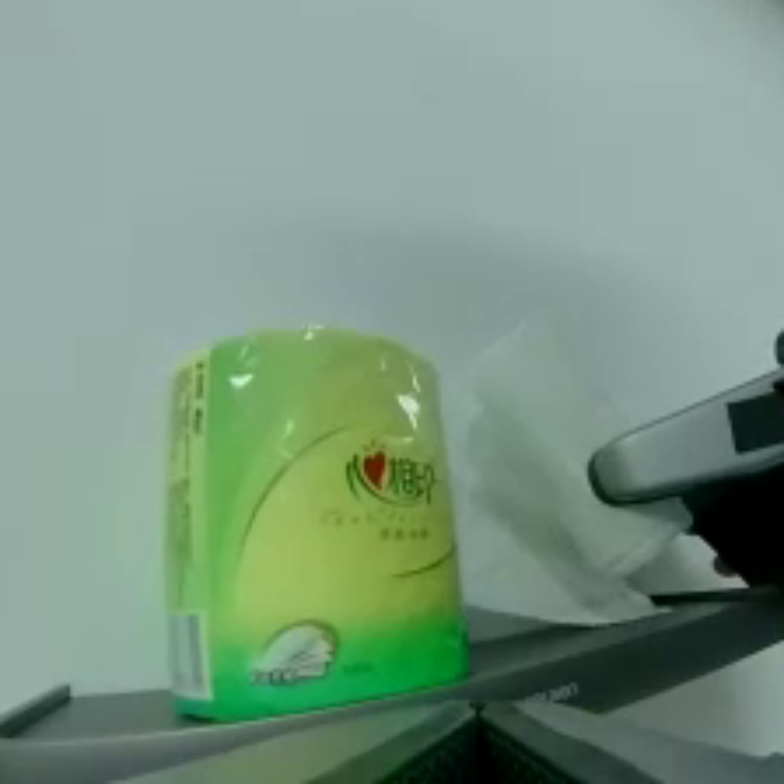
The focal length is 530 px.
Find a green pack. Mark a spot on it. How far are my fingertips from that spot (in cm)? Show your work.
Where the fingertips would meet: pixel (509, 688), depth ~ 11.0 cm
Green pack: pixel (309, 505), depth ~ 12.9 cm
Ahead = object depth - fingertip depth = 12.9 - 11.0 = 1.9 cm
Right of the fingertips ~ -4.9 cm
Down from the fingertips ~ -3.8 cm
Distance = sqrt(ahead**2 + right**2 + down**2) = sqrt(1.9**2 + (-4.9)**2 + (-3.8)**2) = 6.5 cm
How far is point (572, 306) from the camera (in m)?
0.321
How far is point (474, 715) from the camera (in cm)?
10.2
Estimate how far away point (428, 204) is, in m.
0.292
